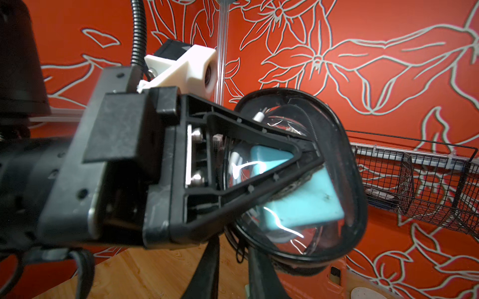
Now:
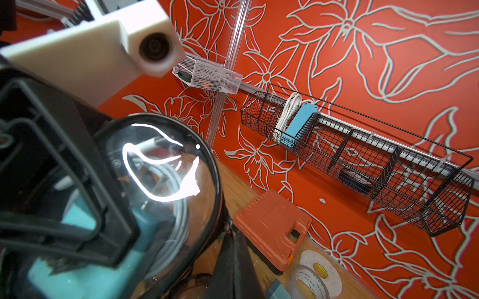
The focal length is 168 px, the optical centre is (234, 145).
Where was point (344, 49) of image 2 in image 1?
[321, 79]
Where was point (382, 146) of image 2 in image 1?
[389, 156]
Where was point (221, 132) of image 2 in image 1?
hidden
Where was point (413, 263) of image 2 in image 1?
[468, 270]
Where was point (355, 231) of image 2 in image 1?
[394, 250]
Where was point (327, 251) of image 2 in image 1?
[373, 280]
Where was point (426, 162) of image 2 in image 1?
[436, 162]
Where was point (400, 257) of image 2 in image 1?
[452, 266]
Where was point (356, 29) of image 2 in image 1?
[326, 62]
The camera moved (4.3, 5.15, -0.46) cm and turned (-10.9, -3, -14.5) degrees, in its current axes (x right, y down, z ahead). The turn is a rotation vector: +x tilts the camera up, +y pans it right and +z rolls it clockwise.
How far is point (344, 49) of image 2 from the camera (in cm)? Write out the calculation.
Same point in image 1: (321, 79)
Lens distortion: small, but non-square pixels can throw off triangulation
Depth ≈ 53.0 cm
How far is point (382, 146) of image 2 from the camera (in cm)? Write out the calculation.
Same point in image 1: (389, 156)
Lens distortion: small
Without the rotation = (389, 156) rotated by (10.9, 3, 14.5) degrees = (399, 165)
Shift in y = 165 − 146 = 19 px
Pixels from centre = 165 − 145 = 20 px
Depth = (focal length × move down − pixels from centre × move ahead) / shift = (168 × 5.15 − 20 × (-0.46)) / 19 = (865.2 − (-9.2)) / 19 = 874.4 / 19 = 46.0 cm
